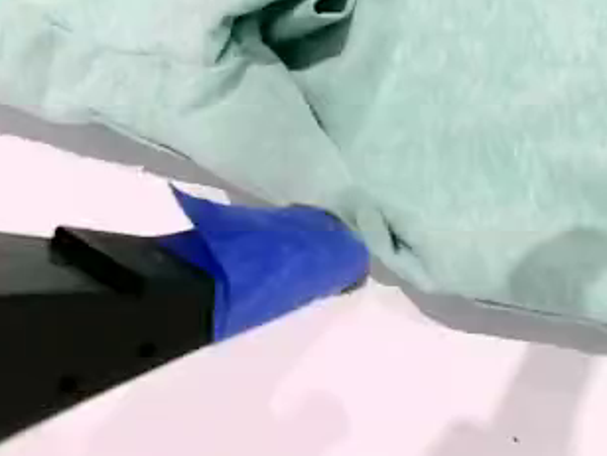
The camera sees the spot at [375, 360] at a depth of 16.8 centimeters.
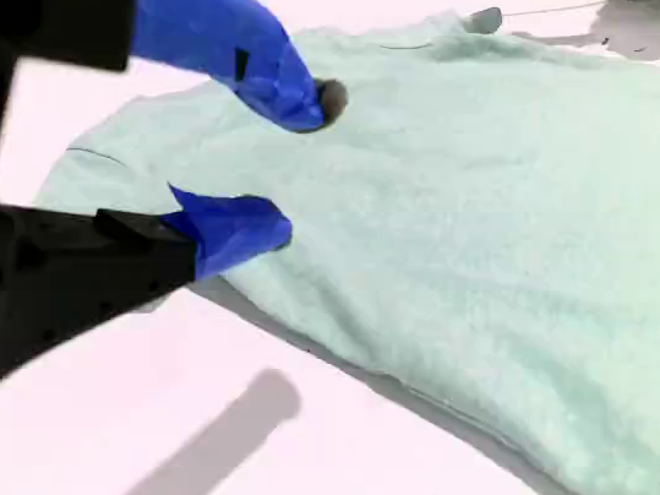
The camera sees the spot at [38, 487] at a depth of 13.0 centimeters.
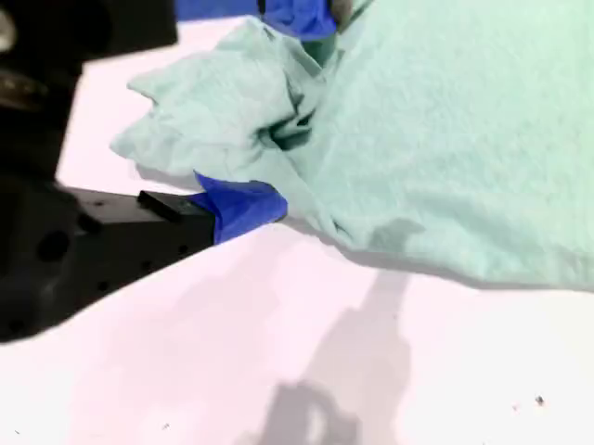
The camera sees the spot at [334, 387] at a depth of 15.9 centimeters.
